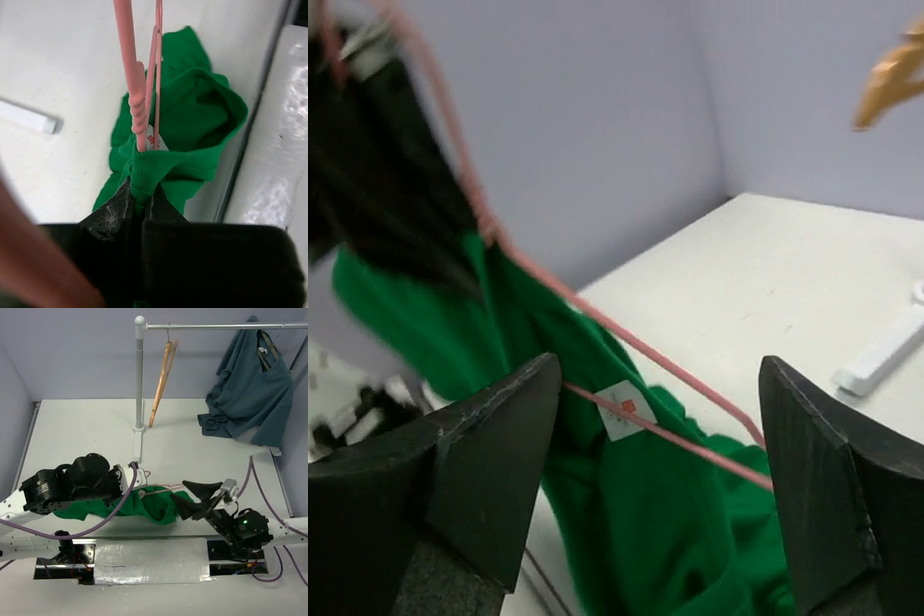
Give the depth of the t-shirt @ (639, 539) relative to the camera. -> Roughly 27.1 centimetres
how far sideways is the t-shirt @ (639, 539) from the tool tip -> 1.4 centimetres left
